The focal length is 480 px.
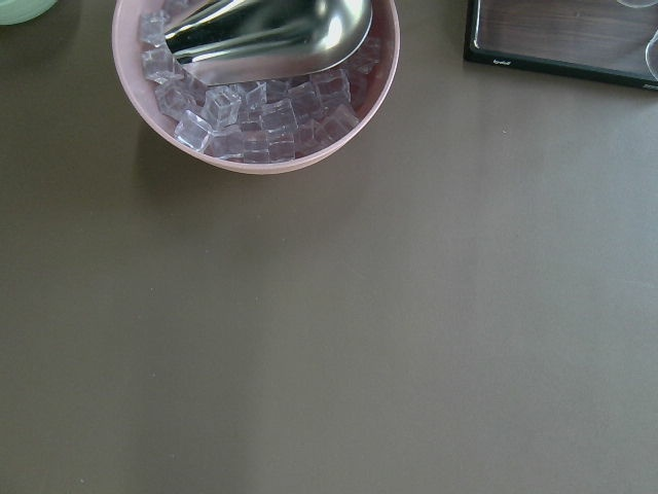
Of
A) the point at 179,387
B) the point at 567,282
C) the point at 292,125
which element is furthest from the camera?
the point at 567,282

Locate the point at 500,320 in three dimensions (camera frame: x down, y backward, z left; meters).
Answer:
(0.065, -0.411, -0.147)

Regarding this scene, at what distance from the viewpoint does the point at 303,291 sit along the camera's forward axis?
405 mm

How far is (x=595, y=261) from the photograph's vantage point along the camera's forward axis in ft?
1.392

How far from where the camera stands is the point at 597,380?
1.342 ft

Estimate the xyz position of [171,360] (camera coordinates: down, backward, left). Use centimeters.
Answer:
(9.4, -39.0, 13.0)

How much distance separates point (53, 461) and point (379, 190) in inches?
13.57

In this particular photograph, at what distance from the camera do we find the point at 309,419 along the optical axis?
390 millimetres

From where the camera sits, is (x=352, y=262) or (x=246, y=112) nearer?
(x=246, y=112)

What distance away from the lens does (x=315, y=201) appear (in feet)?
1.367

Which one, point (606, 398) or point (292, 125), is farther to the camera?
point (606, 398)

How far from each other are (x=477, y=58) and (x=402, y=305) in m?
0.238

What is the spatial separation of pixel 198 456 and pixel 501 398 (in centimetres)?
25.4

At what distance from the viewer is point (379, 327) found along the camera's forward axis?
15.91 inches

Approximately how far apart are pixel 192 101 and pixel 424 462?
1.120 feet

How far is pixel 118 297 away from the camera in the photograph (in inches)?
15.52

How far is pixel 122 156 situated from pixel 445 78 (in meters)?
0.298

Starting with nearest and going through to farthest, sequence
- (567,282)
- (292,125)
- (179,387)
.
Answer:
(292,125), (179,387), (567,282)

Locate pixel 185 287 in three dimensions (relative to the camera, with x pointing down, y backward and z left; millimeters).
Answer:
(35, -399, 121)

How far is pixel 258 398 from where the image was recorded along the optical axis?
1.279 feet

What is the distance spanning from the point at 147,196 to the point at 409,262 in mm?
233

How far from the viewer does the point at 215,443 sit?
383 millimetres

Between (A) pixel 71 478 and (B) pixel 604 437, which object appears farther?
(B) pixel 604 437
